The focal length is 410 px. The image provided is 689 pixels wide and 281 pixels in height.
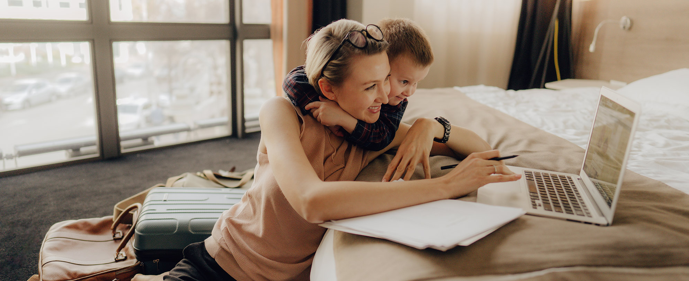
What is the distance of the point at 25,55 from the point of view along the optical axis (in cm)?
244

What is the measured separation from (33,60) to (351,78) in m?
2.49

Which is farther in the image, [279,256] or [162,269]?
[162,269]

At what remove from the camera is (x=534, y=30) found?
3.65m

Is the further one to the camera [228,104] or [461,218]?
[228,104]

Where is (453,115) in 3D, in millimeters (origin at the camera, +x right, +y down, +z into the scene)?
(446, -104, 1679)

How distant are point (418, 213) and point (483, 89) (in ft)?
6.58

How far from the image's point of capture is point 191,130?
130 inches

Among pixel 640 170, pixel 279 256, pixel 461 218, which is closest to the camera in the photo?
pixel 461 218

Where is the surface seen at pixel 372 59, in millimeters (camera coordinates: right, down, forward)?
(61, -178, 900)

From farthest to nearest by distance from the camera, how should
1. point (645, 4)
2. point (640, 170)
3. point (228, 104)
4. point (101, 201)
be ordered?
point (228, 104)
point (645, 4)
point (101, 201)
point (640, 170)

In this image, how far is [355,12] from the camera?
3.39m

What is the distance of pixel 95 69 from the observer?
2598 millimetres

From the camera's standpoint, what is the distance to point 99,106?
2.67m

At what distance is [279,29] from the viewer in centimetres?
322

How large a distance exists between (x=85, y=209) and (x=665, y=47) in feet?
11.7

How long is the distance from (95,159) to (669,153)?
3.08 metres

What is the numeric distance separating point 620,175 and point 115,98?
2867mm

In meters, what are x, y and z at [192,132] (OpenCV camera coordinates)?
(-1.23, -0.07, 3.32)

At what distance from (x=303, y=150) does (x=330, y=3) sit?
266 centimetres

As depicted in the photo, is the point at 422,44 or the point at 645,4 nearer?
the point at 422,44

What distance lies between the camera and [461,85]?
372 cm

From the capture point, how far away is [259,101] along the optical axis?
3.63m
